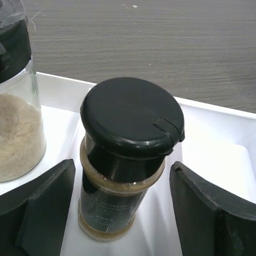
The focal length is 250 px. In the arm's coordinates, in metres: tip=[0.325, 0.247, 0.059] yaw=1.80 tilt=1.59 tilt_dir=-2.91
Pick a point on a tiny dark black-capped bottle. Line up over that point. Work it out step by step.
Tiny dark black-capped bottle: at (128, 162)
Going straight down, the gripper lands at: (120, 167)
Error right in the image ~ -0.002 m
Error up in the image ~ -0.031 m (measured parallel to the ground, though from here the point appears above the landing spot)
Image right, in the arm's axes = (cos(yaw), sin(yaw)) = (cos(1.80), sin(1.80)) = (-0.227, 0.974)
Image up, in the arm's axes = (-sin(yaw), cos(yaw)) = (-0.974, -0.227)
Move = error right * image right + error up * image up = -0.002 * (-0.227, 0.974) + (-0.031) * (-0.974, -0.227) = (0.031, 0.005) m
New position = tip + move = (0.325, 0.247) + (0.031, 0.005) = (0.356, 0.252) m
Length of the move = sqrt(0.031**2 + 0.005**2) = 0.031 m
Lined up before the move (within 0.02 m)? 0.031 >= 0.02, so no
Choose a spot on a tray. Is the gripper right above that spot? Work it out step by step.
Tray: at (234, 152)
Going straight down, the gripper lands at: (120, 167)
Error right in the image ~ 0.114 m
Error up in the image ~ 0.059 m
Image right, in the arm's axes = (cos(yaw), sin(yaw)) = (cos(1.80), sin(1.80)) = (-0.227, 0.974)
Image up, in the arm's axes = (-sin(yaw), cos(yaw)) = (-0.974, -0.227)
Move = error right * image right + error up * image up = 0.114 * (-0.227, 0.974) + 0.059 * (-0.974, -0.227) = (-0.083, 0.098) m
New position = tip + move = (0.325, 0.247) + (-0.083, 0.098) = (0.242, 0.345) m
Length of the move = sqrt((-0.083)**2 + 0.098**2) = 0.128 m
Lined up (within 0.02 m)? 0.128 >= 0.02, so no
